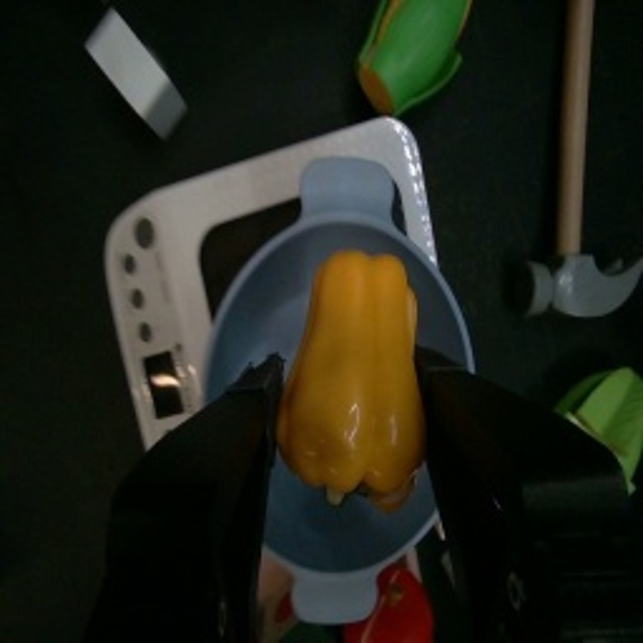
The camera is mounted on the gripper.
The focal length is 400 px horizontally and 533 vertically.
Of the point at x=578, y=473 and the point at x=96, y=553, the one sitting further away is the point at x=96, y=553.
The depth of the point at x=543, y=536 is 7.1 cm.
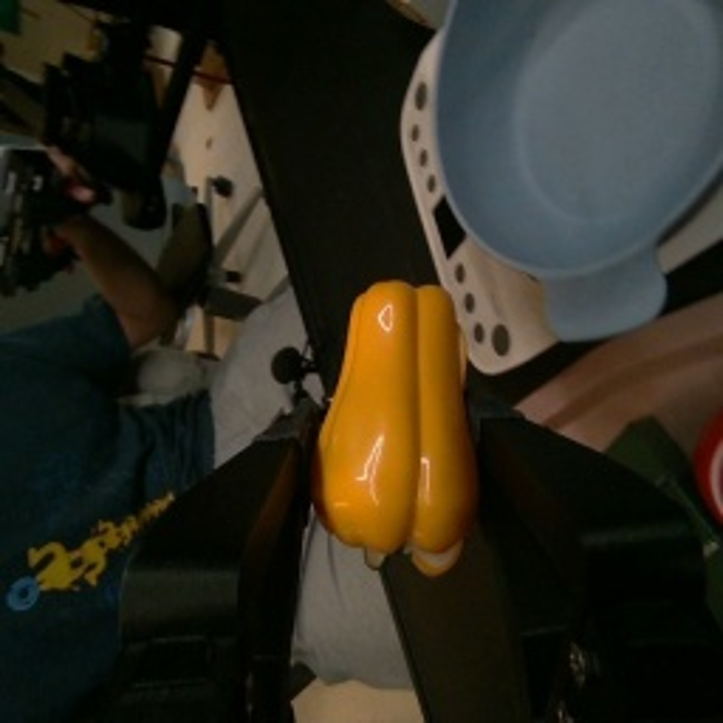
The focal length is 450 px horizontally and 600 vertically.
Of the point at x=594, y=521 and the point at x=275, y=625, the one sitting further away is the point at x=275, y=625.
The depth of the point at x=204, y=557 is 7.2 cm.
